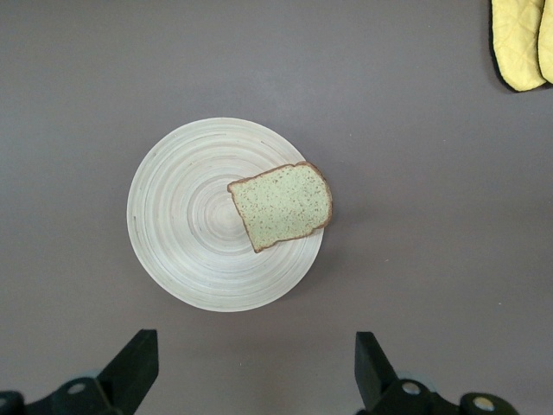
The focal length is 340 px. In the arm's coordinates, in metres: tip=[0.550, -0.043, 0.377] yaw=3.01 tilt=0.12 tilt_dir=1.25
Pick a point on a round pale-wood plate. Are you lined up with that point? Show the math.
Round pale-wood plate: pixel (186, 251)
Spot straight below the gripper: (277, 206)
Error right in the picture ≈ -0.147 m
Error up in the picture ≈ -0.074 m
Picture right, in the arm's axes = (cos(yaw), sin(yaw)) = (cos(3.01), sin(3.01)) = (-0.991, 0.131)
Picture up, in the arm's axes = (-sin(yaw), cos(yaw)) = (-0.131, -0.991)
Move = error right × picture right + error up × picture up = -0.147 × (-0.991, 0.131) + (-0.074) × (-0.131, -0.991) = (0.155, 0.054) m
Target = tip + move = (0.550, -0.043) + (0.155, 0.054) = (0.705, 0.011) m
Length of the move = √(0.155² + 0.054²) = 0.164 m
Lined up (within 0.02 m)? 0.164 ≥ 0.02, so no
